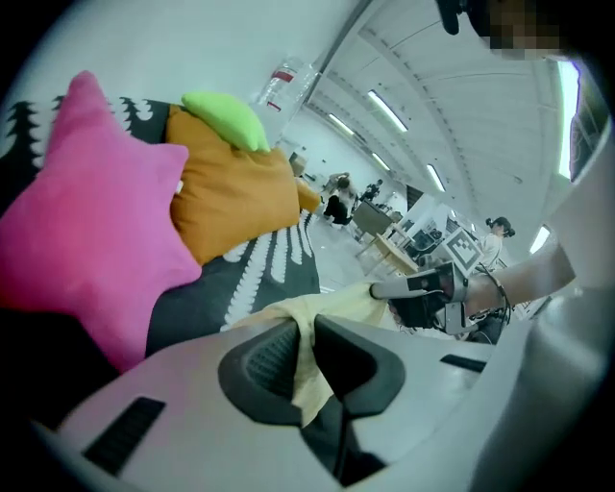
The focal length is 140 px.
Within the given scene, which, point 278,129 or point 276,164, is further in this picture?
point 278,129

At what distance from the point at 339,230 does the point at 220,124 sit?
2.69m

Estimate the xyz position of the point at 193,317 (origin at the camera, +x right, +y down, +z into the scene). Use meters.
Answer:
(-0.207, 0.133, 0.211)

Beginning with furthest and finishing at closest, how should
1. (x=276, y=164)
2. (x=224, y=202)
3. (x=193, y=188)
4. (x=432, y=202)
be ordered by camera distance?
(x=432, y=202) → (x=276, y=164) → (x=224, y=202) → (x=193, y=188)

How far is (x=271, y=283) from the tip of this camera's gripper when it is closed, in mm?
276

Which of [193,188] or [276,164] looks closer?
[193,188]

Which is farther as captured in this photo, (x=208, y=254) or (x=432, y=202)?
(x=432, y=202)

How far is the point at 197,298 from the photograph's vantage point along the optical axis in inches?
9.40

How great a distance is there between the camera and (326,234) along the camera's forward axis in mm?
2229

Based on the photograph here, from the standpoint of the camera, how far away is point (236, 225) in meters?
0.35

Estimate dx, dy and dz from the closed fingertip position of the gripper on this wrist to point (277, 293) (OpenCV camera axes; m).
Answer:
(-0.082, 0.070, 0.247)

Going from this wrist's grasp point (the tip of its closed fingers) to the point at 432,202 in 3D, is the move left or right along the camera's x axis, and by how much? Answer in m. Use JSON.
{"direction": "right", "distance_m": 4.561}

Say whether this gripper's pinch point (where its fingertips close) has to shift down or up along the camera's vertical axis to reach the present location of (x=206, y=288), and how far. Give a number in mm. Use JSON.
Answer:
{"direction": "down", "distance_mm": 37}

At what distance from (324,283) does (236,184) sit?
1146 millimetres

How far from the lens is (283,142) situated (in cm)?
188.8

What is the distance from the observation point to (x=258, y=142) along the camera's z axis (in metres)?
0.47

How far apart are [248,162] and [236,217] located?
17.4cm

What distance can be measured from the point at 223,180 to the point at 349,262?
1872mm

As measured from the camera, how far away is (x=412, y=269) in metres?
1.70

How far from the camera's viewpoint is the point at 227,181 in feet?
1.02

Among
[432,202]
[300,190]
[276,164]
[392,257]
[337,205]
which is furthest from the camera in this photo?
[432,202]

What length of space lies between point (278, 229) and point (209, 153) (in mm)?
361

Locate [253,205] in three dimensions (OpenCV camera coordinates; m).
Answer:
(-0.149, -0.115, 0.385)

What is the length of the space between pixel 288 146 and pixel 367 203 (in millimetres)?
2244

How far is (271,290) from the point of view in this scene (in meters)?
0.35

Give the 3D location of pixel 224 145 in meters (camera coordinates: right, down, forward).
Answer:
(-0.220, -0.271, 0.314)

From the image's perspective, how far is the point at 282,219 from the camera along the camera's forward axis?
1.817 ft
